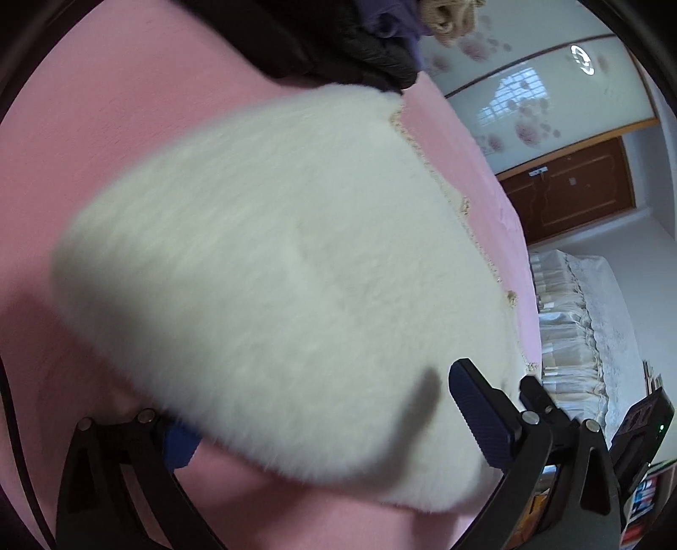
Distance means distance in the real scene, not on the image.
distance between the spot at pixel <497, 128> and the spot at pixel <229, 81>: 2.095 m
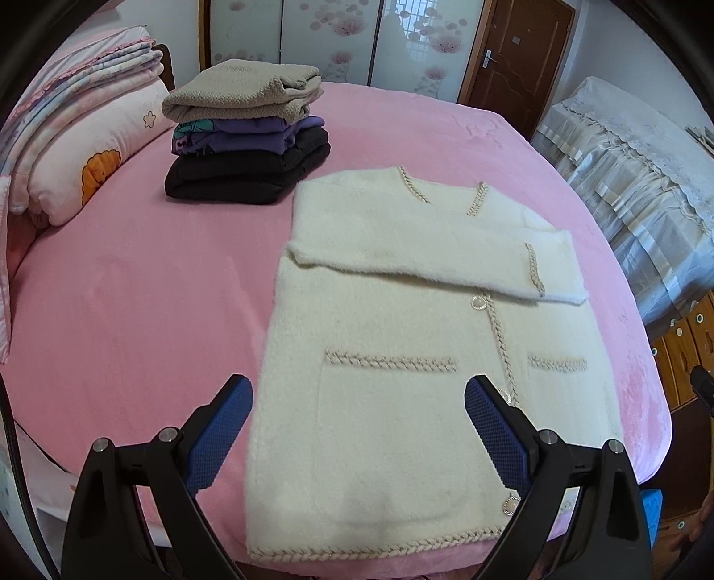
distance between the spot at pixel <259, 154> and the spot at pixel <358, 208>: 0.204 m
